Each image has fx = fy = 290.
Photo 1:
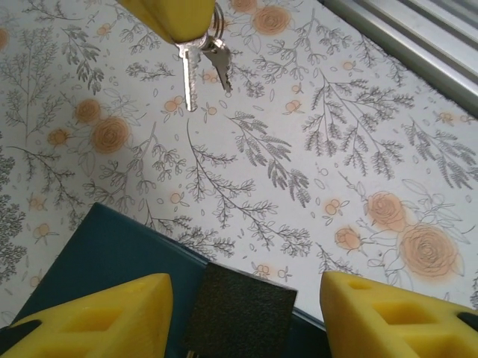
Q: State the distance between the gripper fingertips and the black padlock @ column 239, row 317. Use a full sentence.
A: From the end effector fingertips to the black padlock @ column 239, row 317 it is 10 mm.
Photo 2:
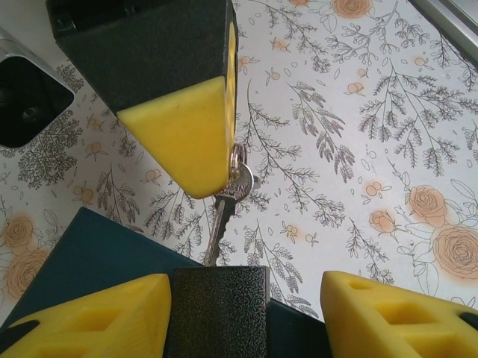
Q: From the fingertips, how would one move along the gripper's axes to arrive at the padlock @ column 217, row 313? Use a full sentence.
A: The hand-frame displacement from the fingertips to the padlock @ column 217, row 313 is 9 mm left, 2 mm down and 9 mm back.
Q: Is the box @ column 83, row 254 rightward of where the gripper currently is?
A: No
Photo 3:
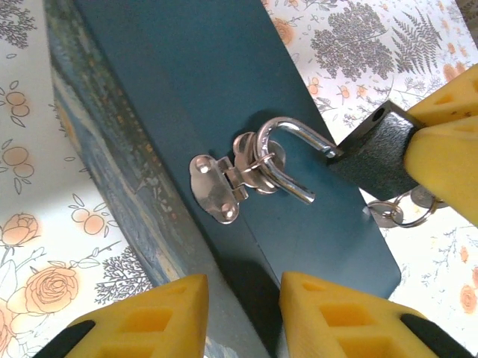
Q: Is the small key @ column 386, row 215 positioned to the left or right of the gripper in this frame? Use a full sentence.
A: Relative to the end effector, the small key @ column 386, row 215 falls on the right.
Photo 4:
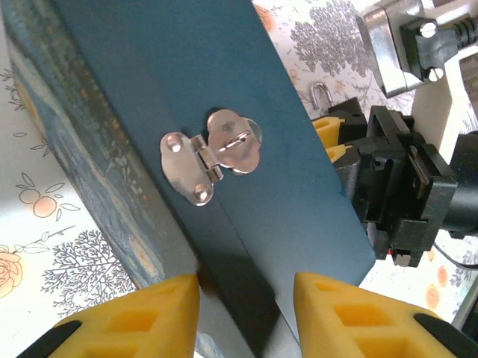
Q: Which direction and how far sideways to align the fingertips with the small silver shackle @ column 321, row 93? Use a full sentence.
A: The left/right displacement of the small silver shackle @ column 321, row 93 relative to the tool tip is 86 mm right.
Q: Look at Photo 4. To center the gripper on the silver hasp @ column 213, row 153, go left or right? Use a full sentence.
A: With the gripper as reference, the silver hasp @ column 213, row 153 sits to the left.
